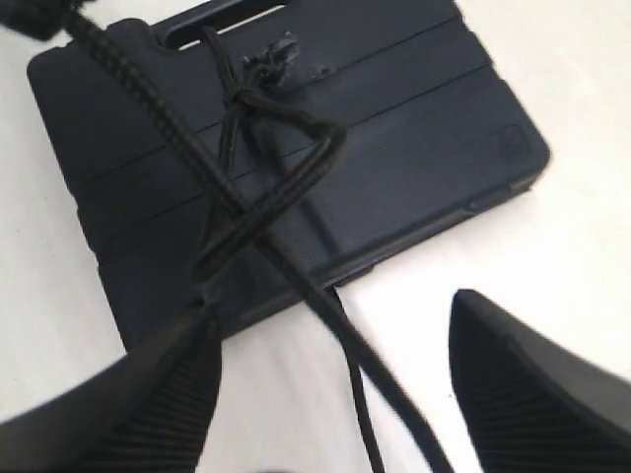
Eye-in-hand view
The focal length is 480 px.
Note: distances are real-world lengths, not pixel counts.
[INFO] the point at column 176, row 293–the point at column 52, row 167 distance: 0.166 meters
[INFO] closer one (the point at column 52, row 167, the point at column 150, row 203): the point at column 150, row 203
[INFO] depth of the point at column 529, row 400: 0.077 meters
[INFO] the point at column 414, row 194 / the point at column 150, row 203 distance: 0.155 meters
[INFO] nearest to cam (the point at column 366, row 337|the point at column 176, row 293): the point at column 176, row 293
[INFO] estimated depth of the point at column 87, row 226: 0.286 meters
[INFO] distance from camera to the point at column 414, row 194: 0.283 meters
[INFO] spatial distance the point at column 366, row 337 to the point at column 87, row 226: 0.185 meters
